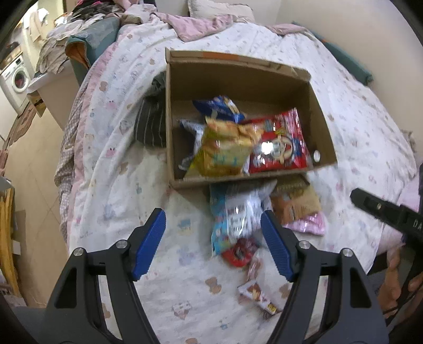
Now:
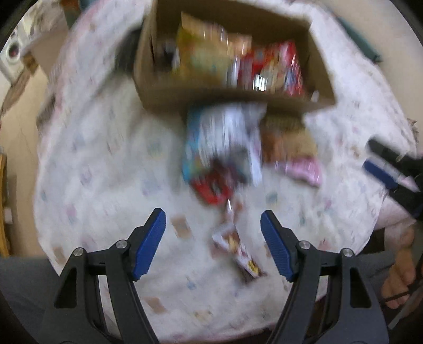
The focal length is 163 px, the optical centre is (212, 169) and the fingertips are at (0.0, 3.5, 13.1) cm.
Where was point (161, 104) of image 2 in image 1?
[187, 187]
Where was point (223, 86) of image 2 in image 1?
[242, 175]
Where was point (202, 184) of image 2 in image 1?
[228, 251]
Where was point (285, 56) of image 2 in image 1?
[291, 125]
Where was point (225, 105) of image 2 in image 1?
[245, 191]
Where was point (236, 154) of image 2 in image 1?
[256, 232]
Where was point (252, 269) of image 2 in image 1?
[271, 309]
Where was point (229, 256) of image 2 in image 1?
[253, 302]
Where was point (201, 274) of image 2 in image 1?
[230, 317]
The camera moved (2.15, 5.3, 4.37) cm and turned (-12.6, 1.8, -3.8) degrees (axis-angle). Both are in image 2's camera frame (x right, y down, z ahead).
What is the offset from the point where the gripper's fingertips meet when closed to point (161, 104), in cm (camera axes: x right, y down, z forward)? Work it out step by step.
In image 1: (187, 187)
Lens distortion: too large to triangulate
Estimated depth ≈ 18.7 cm
Right of the camera ≈ -6.4 cm
Down from the camera ≈ -8.2 cm
From the fingertips = (right, down, depth) - fingertips = (-6.4, -8.2, 18.7) - (0.0, 3.5, 13.1) = (-6.4, -11.7, 5.6) cm
Is that point where the fingertips would close? no
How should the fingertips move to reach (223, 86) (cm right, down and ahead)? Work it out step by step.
In image 1: (242, 175)
Lens distortion: too large to triangulate
Estimated depth ≈ 15.0 cm
Right of the camera ≈ 1.1 cm
Down from the camera ≈ -8.4 cm
From the fingertips = (right, down, depth) - fingertips = (1.1, -8.4, 15.0) - (0.0, 3.5, 13.1) = (1.1, -11.9, 1.9) cm
Is that point where the fingertips would close? no
